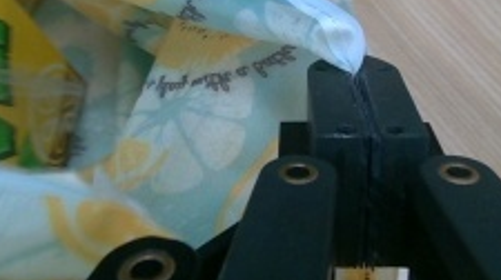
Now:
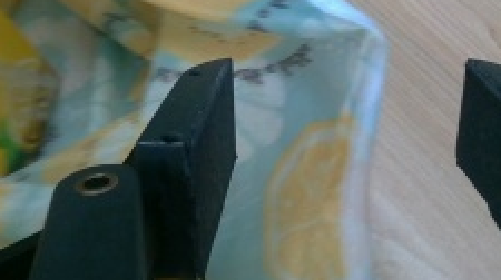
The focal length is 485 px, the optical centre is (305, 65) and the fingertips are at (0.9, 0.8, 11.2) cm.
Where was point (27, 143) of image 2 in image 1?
[53, 159]
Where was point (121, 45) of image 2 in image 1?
[146, 52]
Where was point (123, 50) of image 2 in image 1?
[148, 57]
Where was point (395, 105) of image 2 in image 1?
[464, 146]
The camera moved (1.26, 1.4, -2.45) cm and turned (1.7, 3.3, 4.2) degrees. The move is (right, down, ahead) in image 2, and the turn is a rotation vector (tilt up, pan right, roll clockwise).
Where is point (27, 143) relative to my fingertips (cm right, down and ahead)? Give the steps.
Match in image 1: (53, 159)
Lens distortion: small
Corrected for the turn = (53, 159) rotated by (-1.7, -3.3, -4.2) degrees = (23, 197)
Parallax in y = 197 - 143 = 54 px
Pixels from centre = 197 - 65 = 132 px
Depth = (focal length * move down - pixels from centre * move ahead) / parallax = (485 * 1.4 - 132 * (-2.45)) / 54 = (679 - (-323.4)) / 54 = 1002.4 / 54 = 18.6 cm
Right of the camera = (x - centre x) * depth / focal length = (27 - 305) * 18.6 / 485 = -10.7 cm
Down from the camera = (y - centre y) * depth / focal length = (143 - 65) * 18.6 / 485 = 3.0 cm
From the fingertips = (right, down, depth) - fingertips = (-10.7, 3.0, 18.6) - (0.9, 0.8, 11.2) = (-11.6, 2.2, 7.4) cm
Between the fingers? no
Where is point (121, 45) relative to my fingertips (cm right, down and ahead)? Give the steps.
Match in image 1: (146, 52)
Lens distortion: small
Corrected for the turn = (146, 52) rotated by (-1.7, -3.3, -4.2) degrees = (114, 79)
Parallax in y = 79 - 45 = 34 px
Pixels from centre = 79 - 65 = 14 px
Depth = (focal length * move down - pixels from centre * move ahead) / parallax = (485 * 1.4 - 14 * (-2.45)) / 34 = (679 - (-34.3)) / 34 = 713.3 / 34 = 21.0 cm
Right of the camera = (x - centre x) * depth / focal length = (121 - 305) * 21.0 / 485 = -8.0 cm
Down from the camera = (y - centre y) * depth / focal length = (45 - 65) * 21.0 / 485 = -0.9 cm
From the fingertips = (right, down, depth) - fingertips = (-8.0, -0.9, 21.0) - (0.9, 0.8, 11.2) = (-8.9, -1.7, 9.8) cm
Between the fingers? no
